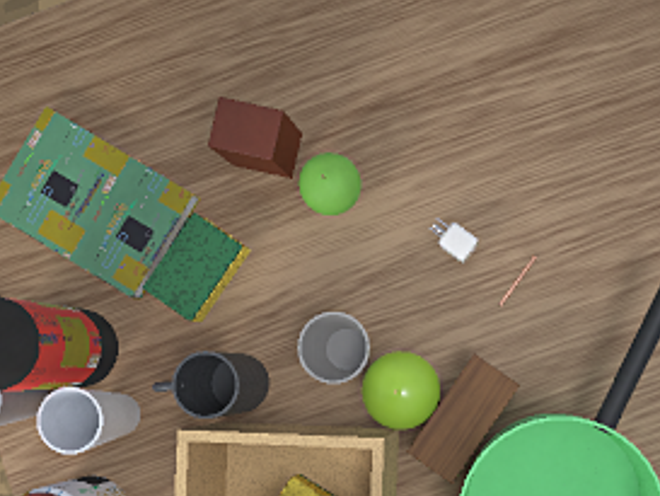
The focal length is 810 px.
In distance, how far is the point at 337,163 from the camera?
87.6 centimetres

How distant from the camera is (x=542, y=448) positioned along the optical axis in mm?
837

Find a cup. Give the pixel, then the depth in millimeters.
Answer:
(80, 419), 908 millimeters

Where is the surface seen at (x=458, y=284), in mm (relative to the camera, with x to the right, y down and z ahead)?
(143, 40, 887)

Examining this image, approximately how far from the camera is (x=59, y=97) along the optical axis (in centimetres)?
101.1

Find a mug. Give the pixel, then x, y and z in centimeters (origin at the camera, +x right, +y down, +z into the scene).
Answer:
(216,383), at (-12.2, 15.3, 92.2)

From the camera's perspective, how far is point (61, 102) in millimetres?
1010

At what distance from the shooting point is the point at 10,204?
3.216ft

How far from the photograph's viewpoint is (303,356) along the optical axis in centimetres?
83.7

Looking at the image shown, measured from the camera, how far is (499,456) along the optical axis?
84.5cm

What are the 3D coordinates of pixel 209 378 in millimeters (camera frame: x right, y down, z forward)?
(-129, 146, 914)

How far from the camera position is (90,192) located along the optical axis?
3.162 ft
